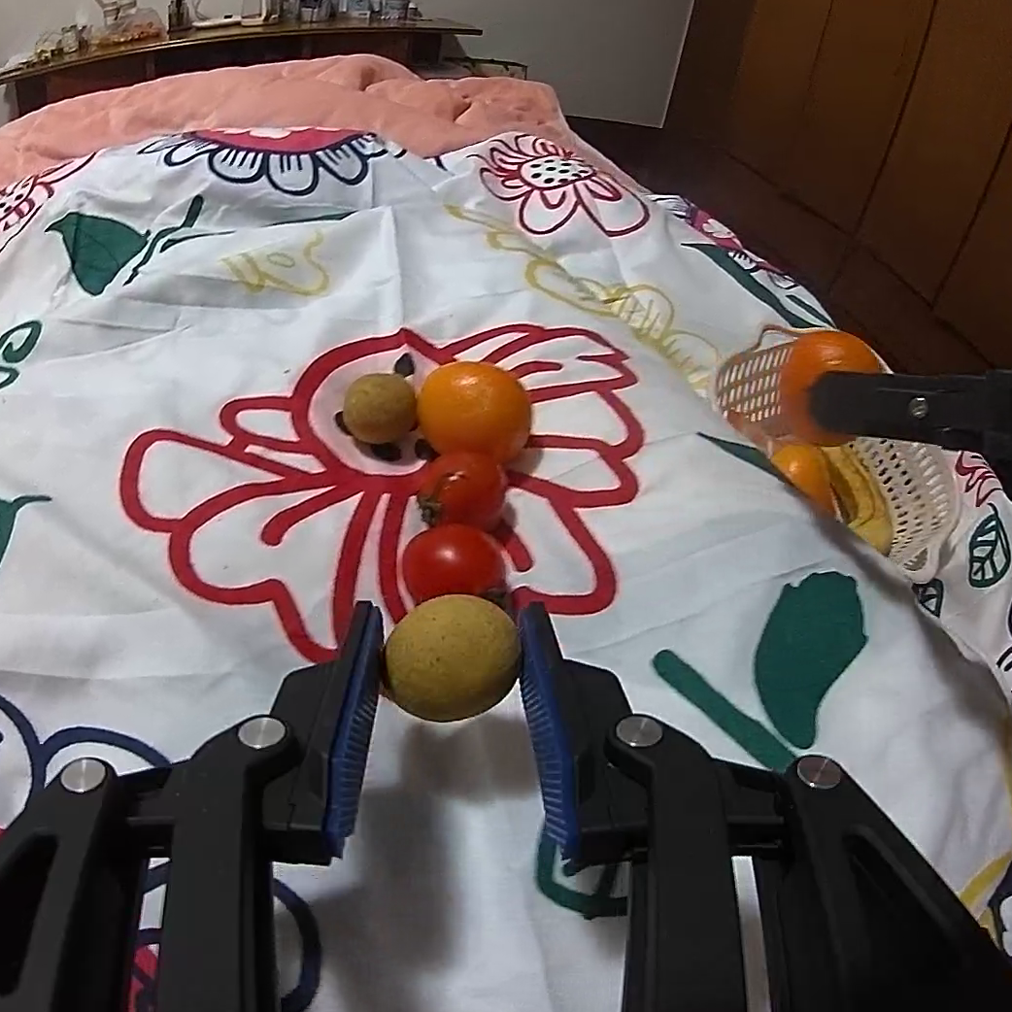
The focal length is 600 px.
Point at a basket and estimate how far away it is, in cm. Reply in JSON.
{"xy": [906, 486], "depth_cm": 32.3}
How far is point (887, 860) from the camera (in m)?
0.046
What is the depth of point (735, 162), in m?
1.956
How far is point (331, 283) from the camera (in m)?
0.288
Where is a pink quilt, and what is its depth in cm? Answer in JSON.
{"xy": [297, 91], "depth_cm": 71.0}
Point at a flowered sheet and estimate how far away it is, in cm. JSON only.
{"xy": [63, 419], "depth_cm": 18.9}
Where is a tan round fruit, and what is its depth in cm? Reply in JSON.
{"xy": [452, 659], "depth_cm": 10.8}
